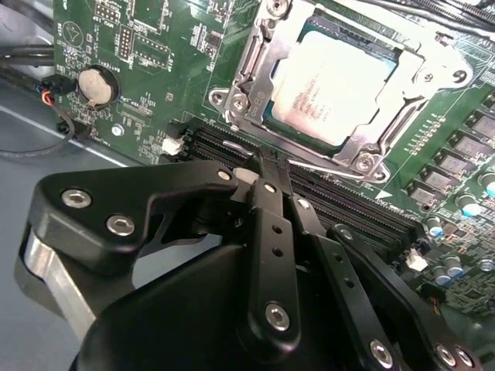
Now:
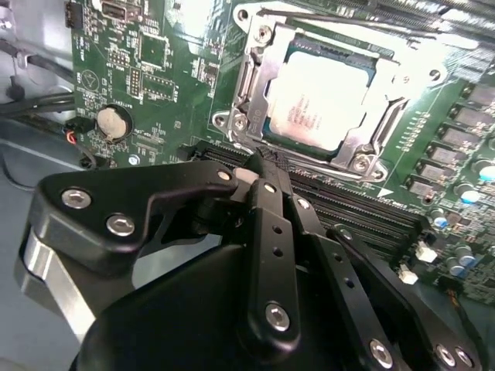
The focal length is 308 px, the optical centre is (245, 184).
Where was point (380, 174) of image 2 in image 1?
[382, 175]
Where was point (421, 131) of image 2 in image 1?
[432, 135]
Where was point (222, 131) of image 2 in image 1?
[218, 109]
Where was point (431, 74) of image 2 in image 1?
[455, 75]
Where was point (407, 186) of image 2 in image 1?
[409, 191]
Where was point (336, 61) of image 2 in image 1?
[355, 47]
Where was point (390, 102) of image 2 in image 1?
[406, 100]
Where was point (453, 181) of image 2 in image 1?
[456, 191]
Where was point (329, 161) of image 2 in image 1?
[330, 157]
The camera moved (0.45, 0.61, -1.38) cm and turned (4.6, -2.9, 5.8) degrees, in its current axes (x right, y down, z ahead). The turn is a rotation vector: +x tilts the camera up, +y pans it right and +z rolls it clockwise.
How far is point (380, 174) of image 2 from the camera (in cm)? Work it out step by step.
Match in image 1: (382, 175)
Lens distortion: small
Corrected for the turn = (382, 175) rotated by (-4.6, 2.9, -5.8) degrees = (401, 185)
Parallax in x = 401 - 380 = 21 px
Pixels from centre = 401 - 245 = 156 px
Depth = (focal length × move right - pixels from centre × move ahead) / parallax = (308 × 0.45 - 156 × (-1.38)) / 21 = (138.6 - (-215.28)) / 21 = 353.88 / 21 = 16.9 cm
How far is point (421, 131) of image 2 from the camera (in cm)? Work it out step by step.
Match in image 1: (432, 135)
Lens distortion: small
Corrected for the turn = (432, 135) rotated by (-4.6, 2.9, -5.8) degrees = (447, 139)
Parallax in x = 447 - 421 = 26 px
Pixels from centre = 447 - 245 = 202 px
Depth = (focal length × move right - pixels from centre × move ahead) / parallax = (308 × 0.45 - 202 × (-1.38)) / 26 = (138.6 - (-278.76)) / 26 = 417.36 / 26 = 16.1 cm
